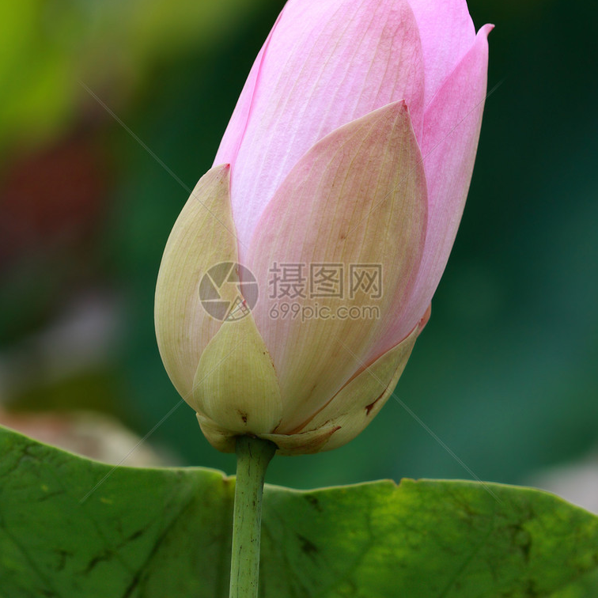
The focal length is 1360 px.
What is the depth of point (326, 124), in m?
0.29
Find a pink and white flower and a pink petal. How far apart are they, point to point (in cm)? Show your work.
Pink and white flower: pixel (327, 201), depth ≈ 28.6 cm
Pink petal: pixel (345, 233), depth ≈ 28.6 cm
Difference across the image ≈ 0.8 cm
Depth difference = 28.6 - 28.6 = 0.0 cm
Total distance = √(difference across the image² + depth difference²) = √(0.8² + 0.0²) = 0.8 cm
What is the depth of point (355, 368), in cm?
29.5
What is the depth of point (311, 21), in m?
0.30
